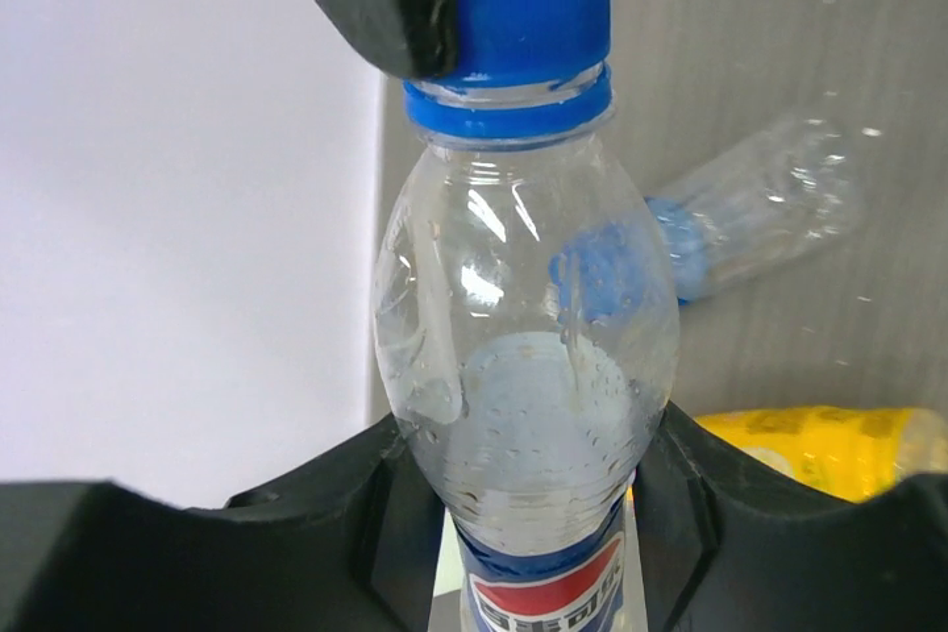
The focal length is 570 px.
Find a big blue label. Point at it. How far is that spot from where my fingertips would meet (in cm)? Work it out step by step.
Where the fingertips would meet: pixel (535, 387), depth ~ 14.9 cm
Big blue label: pixel (545, 593), depth ~ 12.0 cm
Forward = object depth - fingertip depth = 12.0 - 14.9 = -2.9 cm
Right of the fingertips ~ 0.3 cm
Down from the fingertips ~ 4.0 cm
Total distance = sqrt(forward**2 + right**2 + down**2) = sqrt((-2.9)**2 + 0.3**2 + 4.0**2) = 4.9 cm
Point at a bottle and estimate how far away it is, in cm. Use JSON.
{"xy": [526, 354], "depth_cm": 8.3}
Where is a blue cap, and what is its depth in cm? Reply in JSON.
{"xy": [529, 40], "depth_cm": 6.6}
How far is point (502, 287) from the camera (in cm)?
8.1
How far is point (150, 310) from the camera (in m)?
0.564
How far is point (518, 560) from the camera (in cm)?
11.1
